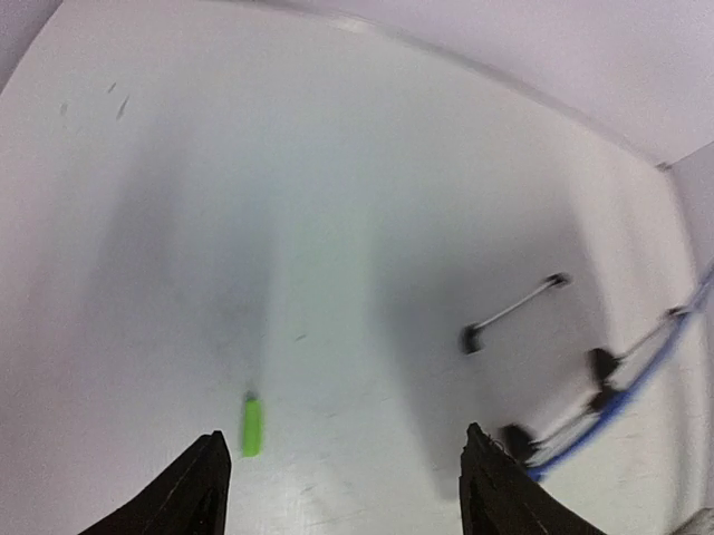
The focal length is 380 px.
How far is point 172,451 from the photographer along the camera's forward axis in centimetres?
22.9

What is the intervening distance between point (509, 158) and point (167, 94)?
40.1 centimetres

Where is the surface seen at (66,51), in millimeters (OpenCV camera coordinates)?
(-309, -229, 294)

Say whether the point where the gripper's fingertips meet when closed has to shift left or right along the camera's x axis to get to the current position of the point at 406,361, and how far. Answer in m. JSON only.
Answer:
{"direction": "right", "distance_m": 0.049}

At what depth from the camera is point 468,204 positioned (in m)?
0.390

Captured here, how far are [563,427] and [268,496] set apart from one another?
31.3cm

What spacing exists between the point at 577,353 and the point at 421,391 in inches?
8.62

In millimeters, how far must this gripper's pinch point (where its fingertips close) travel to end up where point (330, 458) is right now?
199

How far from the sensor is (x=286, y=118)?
1.150 feet

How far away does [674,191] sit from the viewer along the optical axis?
0.621 meters

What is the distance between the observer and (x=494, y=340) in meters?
0.347

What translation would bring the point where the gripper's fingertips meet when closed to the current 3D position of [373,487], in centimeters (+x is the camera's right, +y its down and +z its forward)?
(2.0, 12.9, 17.2)

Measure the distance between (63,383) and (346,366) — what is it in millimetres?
223

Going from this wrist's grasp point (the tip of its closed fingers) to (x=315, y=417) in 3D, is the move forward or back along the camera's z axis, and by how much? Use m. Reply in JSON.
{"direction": "forward", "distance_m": 0.178}

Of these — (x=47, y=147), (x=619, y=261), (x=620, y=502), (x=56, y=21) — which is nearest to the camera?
(x=47, y=147)

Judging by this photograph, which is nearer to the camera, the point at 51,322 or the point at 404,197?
the point at 51,322

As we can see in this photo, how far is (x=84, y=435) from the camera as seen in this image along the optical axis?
0.688 ft

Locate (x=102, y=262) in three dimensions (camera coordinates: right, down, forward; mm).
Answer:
(-191, 2, 254)

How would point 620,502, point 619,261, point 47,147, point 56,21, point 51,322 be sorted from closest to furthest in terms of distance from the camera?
point 51,322, point 47,147, point 56,21, point 620,502, point 619,261

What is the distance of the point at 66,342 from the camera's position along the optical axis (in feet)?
0.743

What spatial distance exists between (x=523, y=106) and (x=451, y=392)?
430 millimetres

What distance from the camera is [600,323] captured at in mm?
410

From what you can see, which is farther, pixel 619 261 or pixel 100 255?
pixel 619 261

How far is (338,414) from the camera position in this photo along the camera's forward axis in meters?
0.278

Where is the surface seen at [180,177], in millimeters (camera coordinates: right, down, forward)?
(-143, -70, 297)

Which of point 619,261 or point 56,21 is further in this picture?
point 619,261

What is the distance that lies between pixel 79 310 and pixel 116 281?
0.038 m
